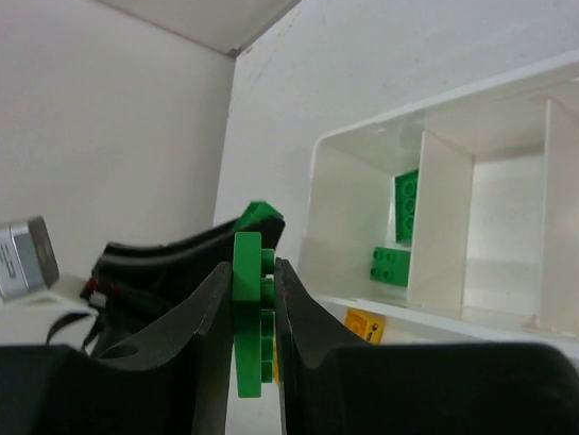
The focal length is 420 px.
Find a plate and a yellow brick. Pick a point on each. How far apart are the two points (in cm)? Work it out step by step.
Plate: at (247, 351), depth ≈ 14.2 cm
Yellow brick: at (364, 325), depth ≈ 38.5 cm
Gap in the image plane ≈ 11.0 cm
Depth gap = 38.5 − 14.2 = 24.3 cm
Distance = √(gap in the image plane² + depth gap²) = √(11.0² + 24.3²) = 26.7 cm
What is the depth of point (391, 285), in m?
0.39
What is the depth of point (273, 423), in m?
0.51
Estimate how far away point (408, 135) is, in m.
0.32
